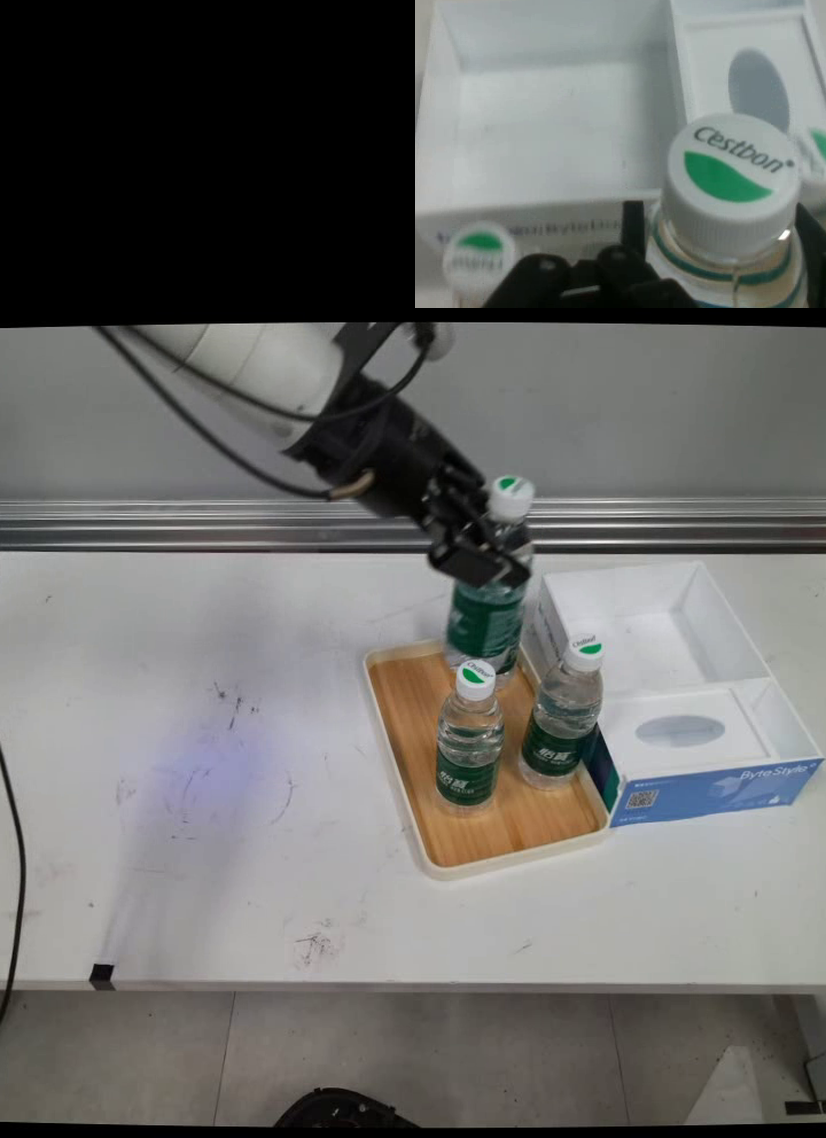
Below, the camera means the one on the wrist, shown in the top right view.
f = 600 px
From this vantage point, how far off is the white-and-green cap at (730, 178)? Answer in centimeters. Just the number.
15.1
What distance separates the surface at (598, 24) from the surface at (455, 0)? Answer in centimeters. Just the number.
12.2
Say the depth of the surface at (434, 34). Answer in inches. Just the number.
18.8
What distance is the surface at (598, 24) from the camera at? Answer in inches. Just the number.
20.7
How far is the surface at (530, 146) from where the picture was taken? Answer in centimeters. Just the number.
50.8
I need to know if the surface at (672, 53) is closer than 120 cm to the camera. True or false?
true
